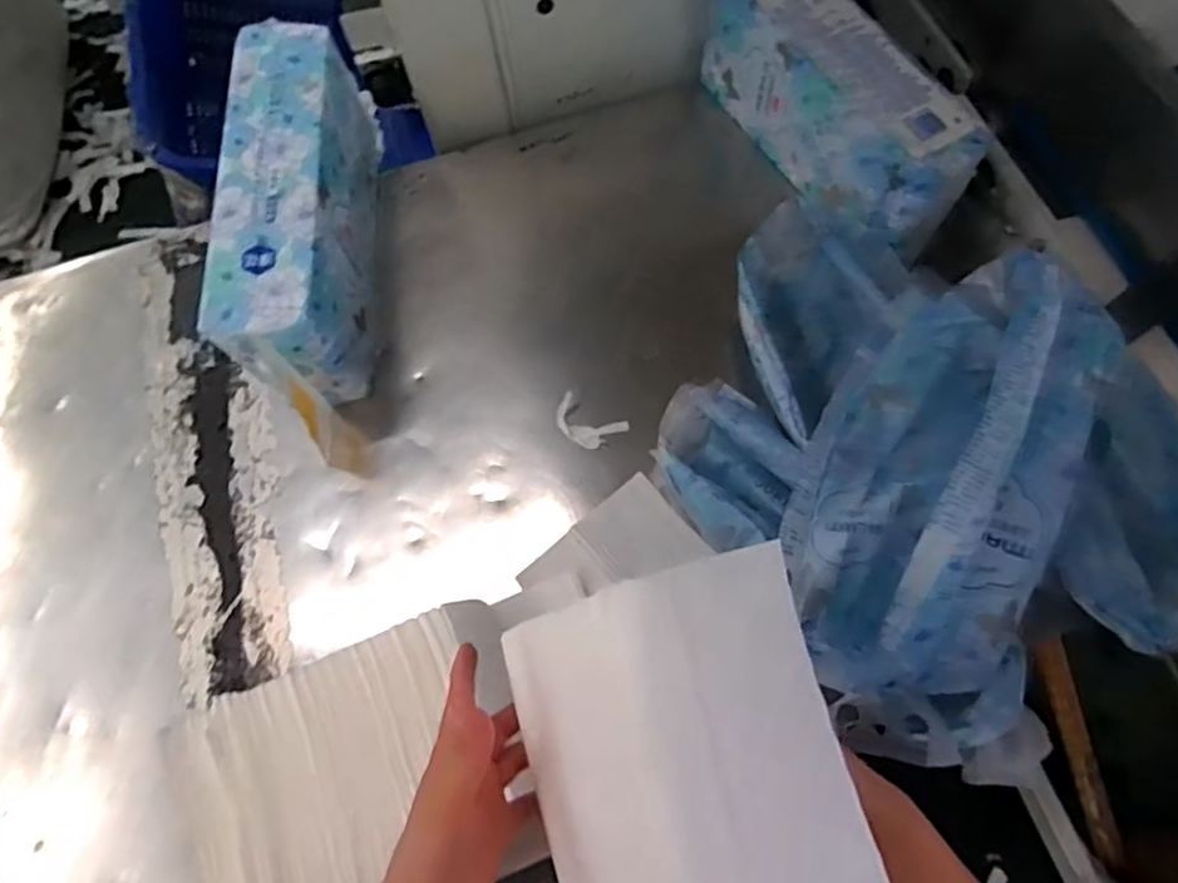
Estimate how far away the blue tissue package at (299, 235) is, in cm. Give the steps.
Endpoints: (325, 27), (284, 359)
Real span ≈ 32.9 cm
Span in pixels = √((325 − 284)² + (359 − 27)²) = 335 px
Focal length ≈ 720 px
Distance from the camera = focal length × real span ÷ span in pixels = 720 × 32.9 ÷ 335 = 70.7 cm
